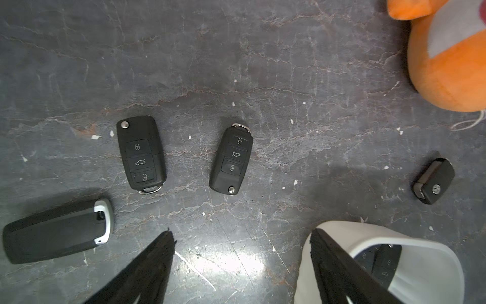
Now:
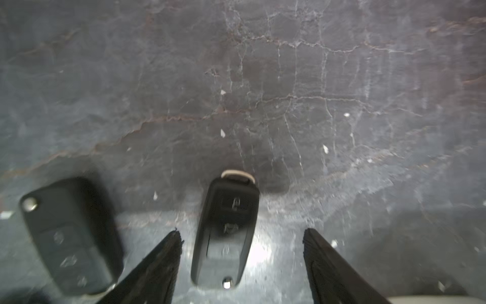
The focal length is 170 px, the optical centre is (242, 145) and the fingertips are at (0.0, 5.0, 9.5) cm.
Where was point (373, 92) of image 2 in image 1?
[319, 92]
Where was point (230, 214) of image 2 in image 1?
[236, 146]
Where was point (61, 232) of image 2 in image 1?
[139, 144]
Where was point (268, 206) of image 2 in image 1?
[257, 152]
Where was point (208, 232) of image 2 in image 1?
[223, 155]
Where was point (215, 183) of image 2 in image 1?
[228, 128]
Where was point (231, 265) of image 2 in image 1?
[234, 178]
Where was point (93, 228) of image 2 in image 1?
[156, 145]
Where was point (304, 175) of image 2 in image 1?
[279, 135]
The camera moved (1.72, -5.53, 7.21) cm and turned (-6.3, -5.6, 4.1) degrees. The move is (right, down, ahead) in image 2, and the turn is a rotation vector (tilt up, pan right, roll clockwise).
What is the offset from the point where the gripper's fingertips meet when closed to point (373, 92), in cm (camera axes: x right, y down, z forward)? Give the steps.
In image 1: (319, 92)
Lens distortion: small
With the camera's turn undone = (319, 92) rotated by (6.3, 5.6, -4.1) degrees = (339, 61)
Shift in x = 339 - 373 = -34 px
Pixels from centre = 339 - 242 = 97 px
Depth = (focal length * move right - pixels from centre * move ahead) / shift = (170 * 1.72 - 97 * 7.21) / (-34) = (292.4 - 699.37) / (-34) = -406.97 / (-34) = 12.0 cm
Right of the camera: about 9.3 cm
Down from the camera: about -3.5 cm
From the fingertips = (right, down, depth) - fingertips = (9.3, -3.5, 12.0) - (0.0, 5.0, 9.5) = (9.3, -8.5, 2.5) cm
Is that point where the fingertips would close? no
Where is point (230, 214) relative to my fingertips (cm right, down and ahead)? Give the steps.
In image 1: (236, 146)
Lens distortion: small
With the camera's turn undone = (236, 146) rotated by (6.3, 5.6, -4.1) degrees = (252, 127)
Shift in y = 127 - 214 = -87 px
Pixels from centre = 127 - 145 = -18 px
Depth = (focal length * move down - pixels from centre * move ahead) / shift = (170 * (-5.53) - (-18) * 7.21) / (-87) = (-940.1 - (-129.78)) / (-87) = -810.32 / (-87) = 9.3 cm
Right of the camera: about -0.7 cm
Down from the camera: about 3.5 cm
From the fingertips = (right, down, depth) - fingertips = (-0.7, 3.5, 9.3) - (0.0, 5.0, 9.5) = (-0.7, -1.5, -0.2) cm
Is that point where the fingertips would close? maybe
